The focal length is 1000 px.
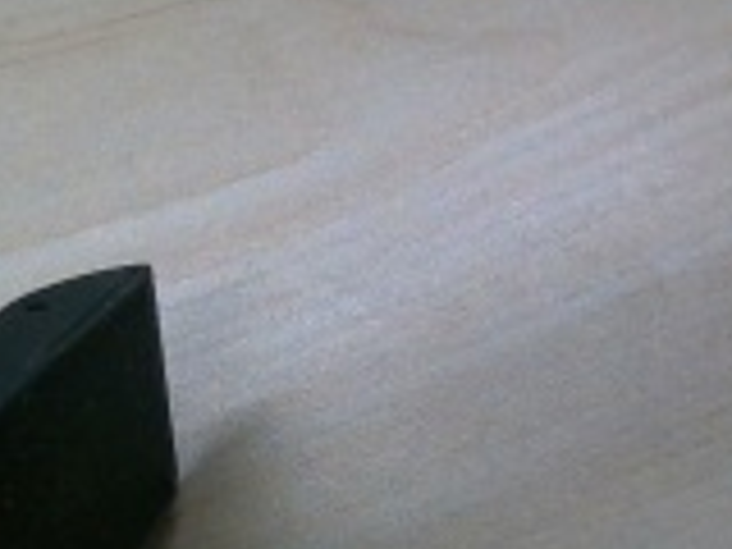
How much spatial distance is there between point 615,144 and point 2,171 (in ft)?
0.309

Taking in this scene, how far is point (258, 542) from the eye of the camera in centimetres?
12.8

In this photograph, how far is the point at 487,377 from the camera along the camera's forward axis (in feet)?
0.439

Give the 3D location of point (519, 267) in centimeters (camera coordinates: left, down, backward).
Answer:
(-2.2, -0.1, -14.1)

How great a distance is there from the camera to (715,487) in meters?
0.122

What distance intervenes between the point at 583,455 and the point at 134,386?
0.193ft

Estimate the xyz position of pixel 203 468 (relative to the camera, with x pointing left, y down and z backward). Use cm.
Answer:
(2.0, 2.5, -13.4)

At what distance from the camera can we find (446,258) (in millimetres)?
143

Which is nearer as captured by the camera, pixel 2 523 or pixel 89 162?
pixel 2 523

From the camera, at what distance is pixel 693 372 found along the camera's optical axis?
0.425ft

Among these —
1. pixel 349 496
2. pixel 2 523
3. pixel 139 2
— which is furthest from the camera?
pixel 139 2

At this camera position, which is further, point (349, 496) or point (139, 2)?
point (139, 2)

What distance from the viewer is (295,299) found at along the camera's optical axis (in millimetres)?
144

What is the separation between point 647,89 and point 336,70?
5.0 centimetres

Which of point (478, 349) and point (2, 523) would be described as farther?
point (478, 349)

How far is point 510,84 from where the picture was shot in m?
0.156

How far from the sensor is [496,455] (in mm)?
129

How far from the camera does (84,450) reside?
0.290 feet

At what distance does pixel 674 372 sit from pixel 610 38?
58 millimetres

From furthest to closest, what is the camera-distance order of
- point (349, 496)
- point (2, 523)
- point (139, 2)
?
point (139, 2), point (349, 496), point (2, 523)

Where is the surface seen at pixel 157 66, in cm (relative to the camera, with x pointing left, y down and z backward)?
(3.3, -3.4, -16.8)

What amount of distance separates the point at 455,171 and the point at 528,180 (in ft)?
0.037

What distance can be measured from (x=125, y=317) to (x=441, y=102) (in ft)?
0.251
